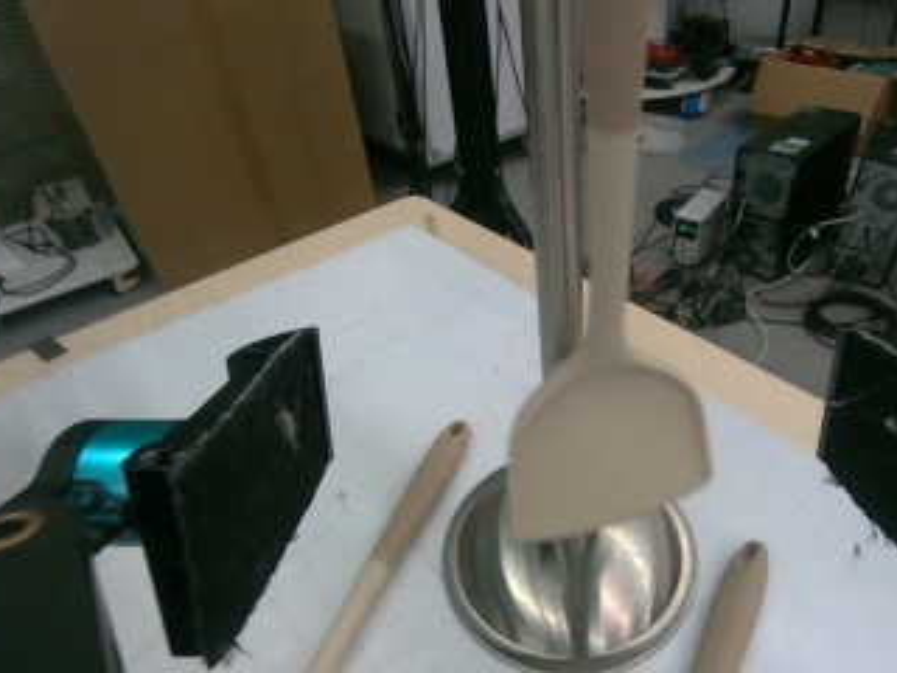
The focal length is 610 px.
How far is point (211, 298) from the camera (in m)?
0.639
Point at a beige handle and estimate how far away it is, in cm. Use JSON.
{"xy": [738, 595], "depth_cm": 31.1}
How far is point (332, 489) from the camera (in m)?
0.410
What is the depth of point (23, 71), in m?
2.010
